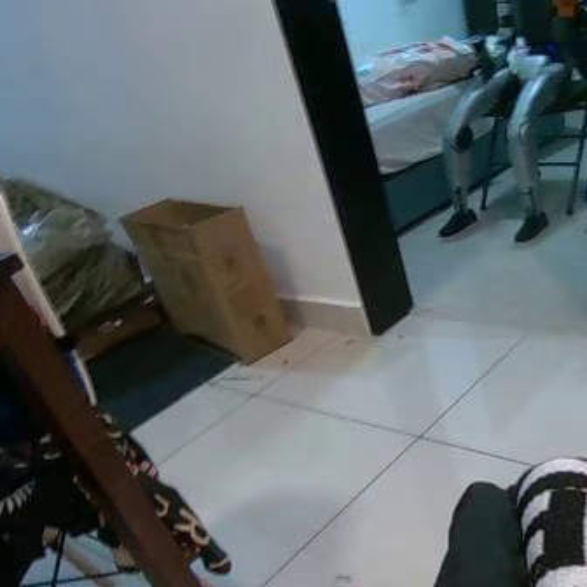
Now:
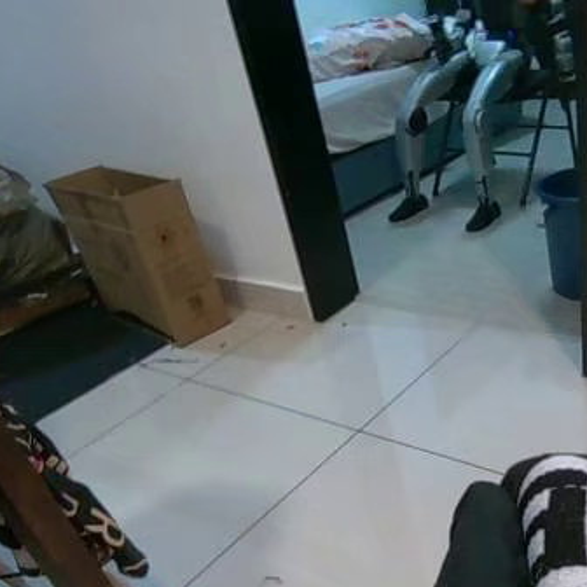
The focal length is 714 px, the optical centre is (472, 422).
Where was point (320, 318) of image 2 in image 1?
[377, 332]
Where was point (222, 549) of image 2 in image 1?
[295, 551]
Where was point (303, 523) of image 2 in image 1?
[370, 525]
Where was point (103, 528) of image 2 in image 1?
[191, 527]
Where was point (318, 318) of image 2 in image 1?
[375, 332]
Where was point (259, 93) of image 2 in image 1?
[315, 120]
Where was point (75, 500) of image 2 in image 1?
[166, 501]
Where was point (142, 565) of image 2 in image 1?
[225, 562]
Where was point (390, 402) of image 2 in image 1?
[448, 409]
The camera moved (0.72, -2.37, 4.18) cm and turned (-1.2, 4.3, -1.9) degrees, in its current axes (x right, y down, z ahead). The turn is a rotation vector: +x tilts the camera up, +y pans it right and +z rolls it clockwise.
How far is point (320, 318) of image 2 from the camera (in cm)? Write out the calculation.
Same point in image 1: (377, 332)
Lens distortion: small
Corrected for the turn = (377, 332) rotated by (1.2, -4.3, 1.9) degrees = (325, 311)
Disparity in y = 311 - 318 = -7 px, too small to triangulate
Depth: about 185.6 cm
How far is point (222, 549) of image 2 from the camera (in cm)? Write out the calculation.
Same point in image 1: (295, 551)
Lens distortion: small
Corrected for the turn = (295, 551) rotated by (1.2, -4.3, 1.9) degrees = (234, 531)
Disparity in y = 531 - 549 = -18 px
Pixels from centre = 531 - 422 = 109 px
Depth = (focal length * move down - pixels from centre * move ahead) / disparity = (714 * (-2.37) - 109 * 4.18) / (-18) = (-1692.18 - 455.62) / (-18) = -2147.8 / (-18) = 119.3 cm
